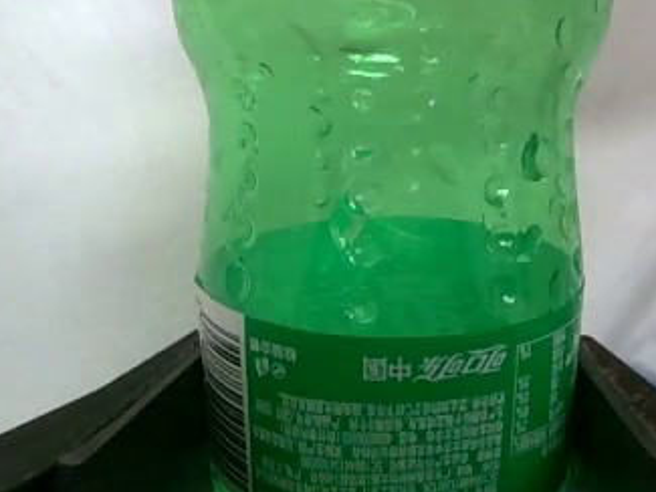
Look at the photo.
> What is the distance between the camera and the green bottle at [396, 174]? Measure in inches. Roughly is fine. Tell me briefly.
That's 4 inches.
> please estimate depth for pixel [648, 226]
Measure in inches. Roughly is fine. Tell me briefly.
About 11 inches.
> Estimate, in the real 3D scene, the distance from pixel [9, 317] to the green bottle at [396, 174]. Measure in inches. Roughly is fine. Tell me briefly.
Looks like 7 inches.
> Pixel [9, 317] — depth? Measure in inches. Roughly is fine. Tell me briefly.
Depth: 10 inches.
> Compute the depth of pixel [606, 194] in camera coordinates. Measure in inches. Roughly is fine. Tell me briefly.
It's about 11 inches away.
